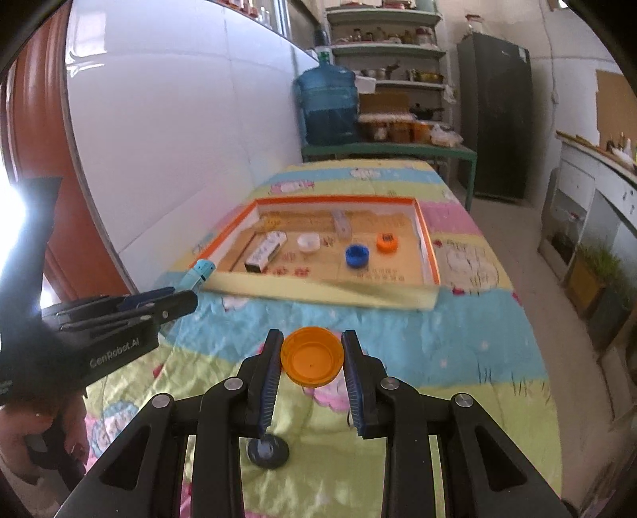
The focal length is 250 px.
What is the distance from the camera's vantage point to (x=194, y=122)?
37.5cm

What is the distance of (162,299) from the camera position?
14.9cm

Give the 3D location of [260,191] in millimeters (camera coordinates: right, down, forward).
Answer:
(-137, -208, 601)

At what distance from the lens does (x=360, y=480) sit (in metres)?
0.121

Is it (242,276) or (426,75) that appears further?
(426,75)

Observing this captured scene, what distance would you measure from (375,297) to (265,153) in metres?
0.632

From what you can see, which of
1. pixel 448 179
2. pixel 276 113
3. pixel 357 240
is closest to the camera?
pixel 357 240

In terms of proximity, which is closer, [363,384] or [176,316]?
[363,384]

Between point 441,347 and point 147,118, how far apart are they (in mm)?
501

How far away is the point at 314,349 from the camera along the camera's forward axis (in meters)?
0.116

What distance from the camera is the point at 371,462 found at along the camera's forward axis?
0.432 ft

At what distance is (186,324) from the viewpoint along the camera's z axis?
0.843 ft

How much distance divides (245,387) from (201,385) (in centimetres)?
15.7

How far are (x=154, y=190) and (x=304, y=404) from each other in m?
0.373

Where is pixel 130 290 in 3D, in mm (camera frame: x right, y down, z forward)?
(-273, 27, 292)

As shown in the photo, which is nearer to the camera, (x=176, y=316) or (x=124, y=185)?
(x=176, y=316)

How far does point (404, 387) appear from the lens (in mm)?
75

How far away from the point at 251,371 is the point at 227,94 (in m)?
0.623

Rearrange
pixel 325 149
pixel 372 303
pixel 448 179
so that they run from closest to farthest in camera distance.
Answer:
pixel 372 303 < pixel 325 149 < pixel 448 179

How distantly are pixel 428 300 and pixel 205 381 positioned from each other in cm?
23.1

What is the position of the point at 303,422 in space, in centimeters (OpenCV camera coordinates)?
(-0.8, 11.5, 16.4)

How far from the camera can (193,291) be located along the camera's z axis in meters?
0.184

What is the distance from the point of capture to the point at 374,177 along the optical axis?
0.590 m
